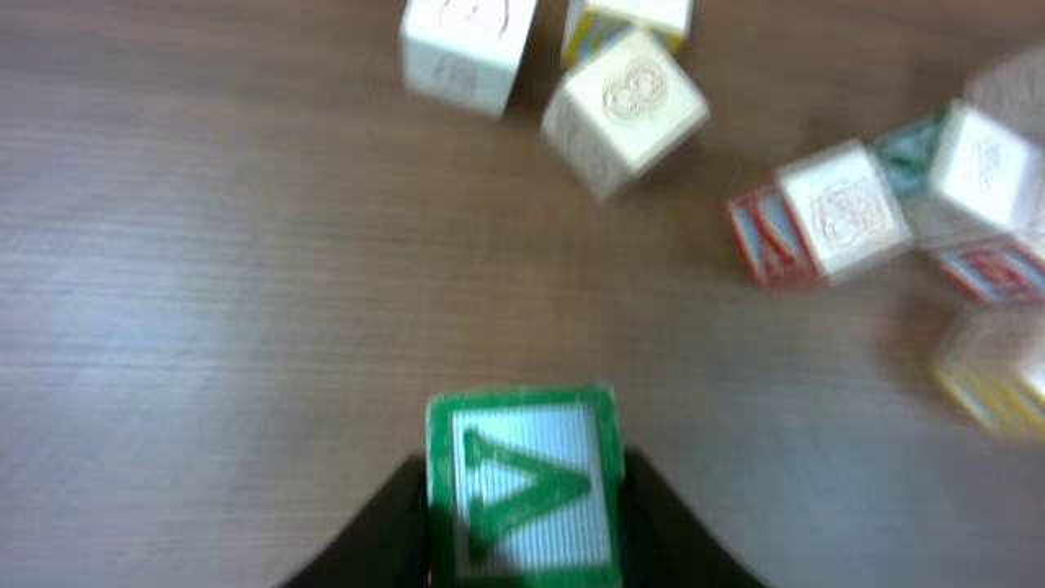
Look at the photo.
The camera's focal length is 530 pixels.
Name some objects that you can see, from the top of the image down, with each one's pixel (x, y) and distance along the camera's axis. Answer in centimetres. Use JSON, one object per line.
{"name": "white wooden block", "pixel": [467, 54], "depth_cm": 12.9}
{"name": "white wooden block", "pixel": [614, 116], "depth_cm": 13.4}
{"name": "white wooden block", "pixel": [959, 175], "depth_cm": 15.2}
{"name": "red and white block", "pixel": [831, 216], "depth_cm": 14.0}
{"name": "red and white block", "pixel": [1008, 271], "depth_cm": 16.4}
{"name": "yellow and white block", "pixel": [993, 365], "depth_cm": 16.3}
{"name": "green and white block", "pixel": [523, 484], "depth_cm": 8.0}

